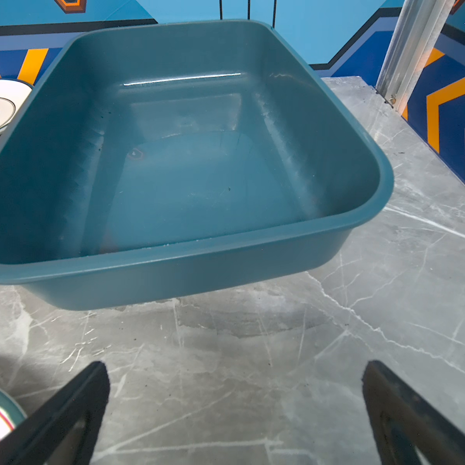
Does the hand's line of travel pass the dark teal plastic bin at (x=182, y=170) at a distance of 1 inch or less? Reply YES or NO. NO.
How far forward until the jaws are level with the dark teal plastic bin? I'd say 7.7 inches.
